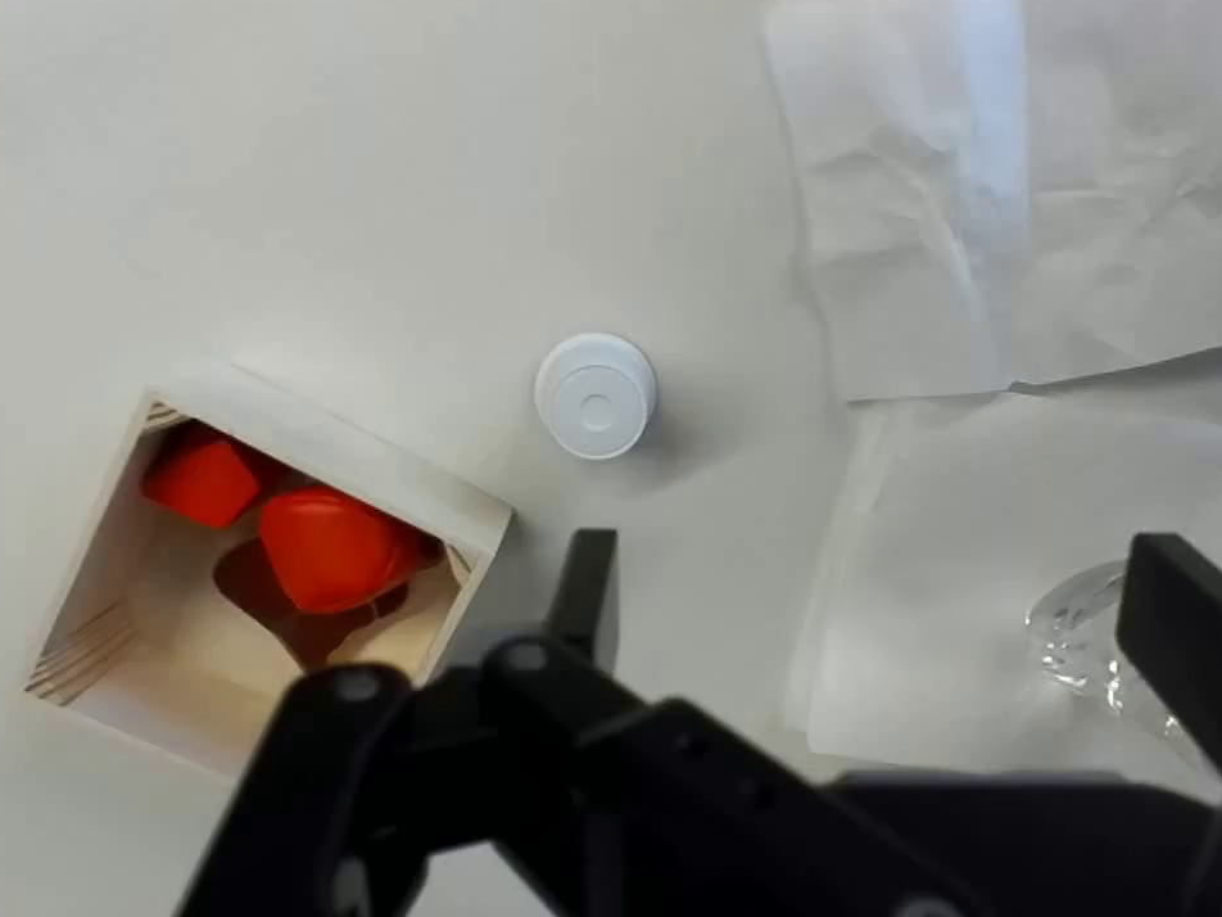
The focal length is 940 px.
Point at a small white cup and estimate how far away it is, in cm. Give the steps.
Position in the image: (596, 410)
Edge pixels: (552, 438), (639, 351)
Span in the image = √((639 − 552)² + (438 − 351)²) = 123 px
True span ≈ 4.8 cm
Distance from the camera = focal length × true span ÷ span in the image = 940 × 4.8 ÷ 123 = 36.7 cm
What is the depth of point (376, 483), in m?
0.348
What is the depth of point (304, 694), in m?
0.106
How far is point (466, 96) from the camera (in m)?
0.365
